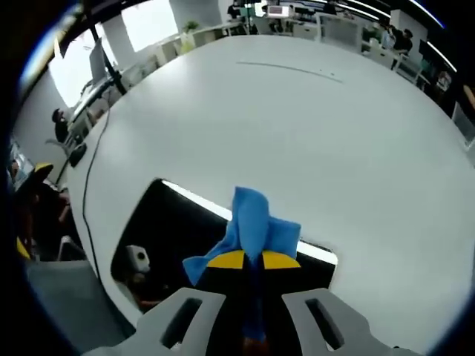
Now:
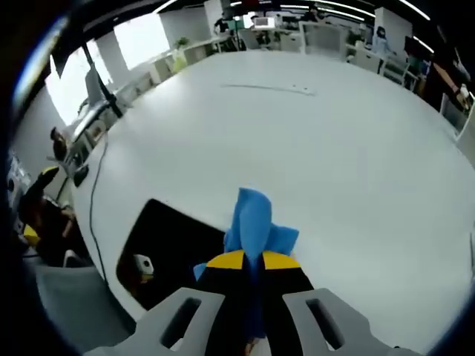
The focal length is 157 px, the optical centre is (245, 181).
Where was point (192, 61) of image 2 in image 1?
[201, 44]
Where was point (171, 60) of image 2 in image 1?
[179, 43]
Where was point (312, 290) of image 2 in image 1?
on the gripper
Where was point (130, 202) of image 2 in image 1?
[128, 185]
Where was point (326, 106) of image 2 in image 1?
[348, 93]
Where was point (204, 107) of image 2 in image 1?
[216, 84]
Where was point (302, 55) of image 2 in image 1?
[317, 43]
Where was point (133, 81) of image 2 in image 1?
[139, 63]
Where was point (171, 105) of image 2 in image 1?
[179, 82]
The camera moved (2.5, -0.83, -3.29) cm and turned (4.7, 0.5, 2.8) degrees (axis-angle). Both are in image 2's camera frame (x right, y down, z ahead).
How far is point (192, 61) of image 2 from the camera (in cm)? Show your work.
In image 1: (201, 44)
Lens distortion: too large to triangulate
Depth by eye ~ 283.8 cm
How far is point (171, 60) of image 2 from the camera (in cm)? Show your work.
In image 1: (179, 43)
Lens distortion: too large to triangulate
Depth by eye ~ 281.4 cm
